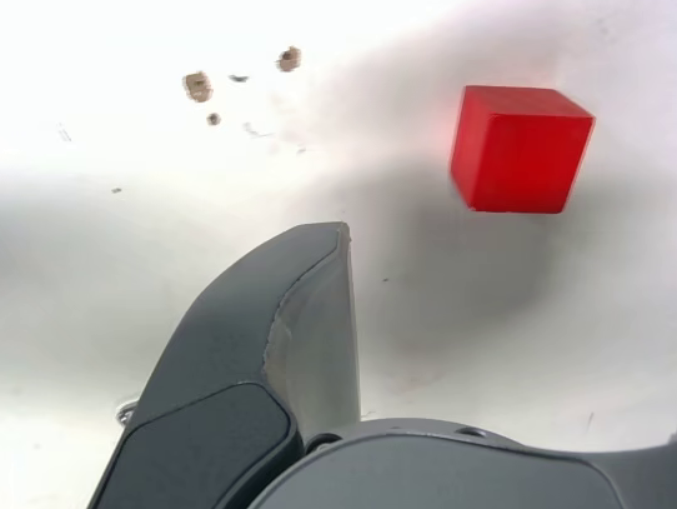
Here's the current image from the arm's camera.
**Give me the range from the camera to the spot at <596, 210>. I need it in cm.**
About 24.2 cm.

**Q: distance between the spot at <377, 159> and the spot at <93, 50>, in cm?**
About 12.4 cm.

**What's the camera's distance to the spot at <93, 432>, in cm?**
About 32.1 cm.

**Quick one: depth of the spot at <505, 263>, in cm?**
About 25.7 cm.

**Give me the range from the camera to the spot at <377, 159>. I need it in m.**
About 0.224 m.

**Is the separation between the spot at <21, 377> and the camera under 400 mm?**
Yes.

